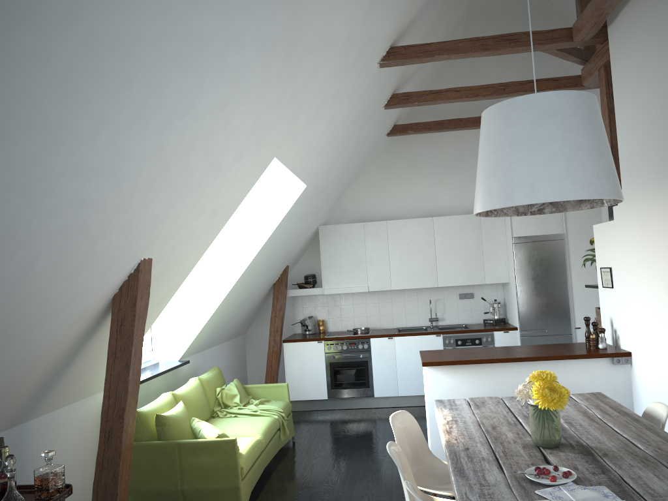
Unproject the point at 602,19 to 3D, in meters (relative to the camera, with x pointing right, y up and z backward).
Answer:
(2.03, 1.75, -4.39)

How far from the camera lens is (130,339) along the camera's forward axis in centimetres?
331

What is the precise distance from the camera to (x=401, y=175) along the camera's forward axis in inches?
316

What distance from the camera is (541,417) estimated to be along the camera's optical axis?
2.81 meters

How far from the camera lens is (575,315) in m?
6.97

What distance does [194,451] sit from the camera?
4.05 metres

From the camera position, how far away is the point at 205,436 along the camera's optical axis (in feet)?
13.7

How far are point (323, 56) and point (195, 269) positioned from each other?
2.79 metres

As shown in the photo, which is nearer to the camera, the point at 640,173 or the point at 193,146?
the point at 193,146

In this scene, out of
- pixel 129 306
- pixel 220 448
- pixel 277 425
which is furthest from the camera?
pixel 277 425

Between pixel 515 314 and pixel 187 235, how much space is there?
4.76 metres

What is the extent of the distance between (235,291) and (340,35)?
3046 mm

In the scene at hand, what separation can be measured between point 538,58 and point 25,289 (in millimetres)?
7312

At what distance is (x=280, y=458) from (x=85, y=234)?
11.7 feet

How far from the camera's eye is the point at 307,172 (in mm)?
5341

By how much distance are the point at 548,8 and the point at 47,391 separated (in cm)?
673

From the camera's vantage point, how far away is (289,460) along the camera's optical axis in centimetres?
539

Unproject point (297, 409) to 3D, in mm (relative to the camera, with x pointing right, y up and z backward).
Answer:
(-461, -2023, -7369)

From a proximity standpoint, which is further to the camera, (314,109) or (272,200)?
(272,200)

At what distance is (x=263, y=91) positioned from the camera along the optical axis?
3287 mm

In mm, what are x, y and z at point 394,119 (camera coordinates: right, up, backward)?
(772, 1682, -7401)

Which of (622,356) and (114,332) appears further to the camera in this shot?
(622,356)

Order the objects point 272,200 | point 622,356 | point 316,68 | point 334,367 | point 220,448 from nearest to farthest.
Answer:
point 316,68 < point 220,448 < point 622,356 < point 272,200 < point 334,367
